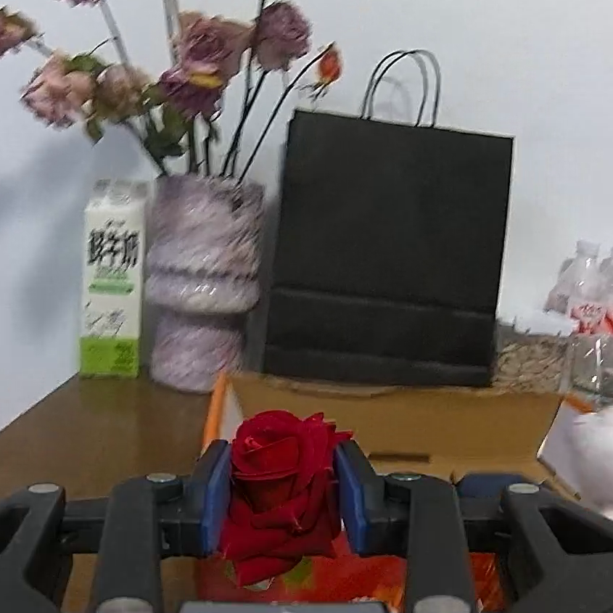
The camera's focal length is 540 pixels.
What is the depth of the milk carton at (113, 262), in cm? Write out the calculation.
Actual size: about 23.7 cm
Opposite edges: (108, 374), (117, 180)
Apparent size = sqrt((117 - 108)^2 + (374 - 180)^2) = 194 px
Depth = focal length * actual size / apparent size = 540 * 23.7 / 194 = 66.0 cm
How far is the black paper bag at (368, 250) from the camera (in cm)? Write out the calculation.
Actual size: about 25.3 cm
Opposite edges: (276, 241), (501, 264)
Apparent size = sqrt((501 - 276)^2 + (264 - 241)^2) = 226 px
Depth = focal length * actual size / apparent size = 540 * 25.3 / 226 = 60.5 cm
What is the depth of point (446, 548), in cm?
7.5
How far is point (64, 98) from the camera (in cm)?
46.0
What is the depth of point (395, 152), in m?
0.57
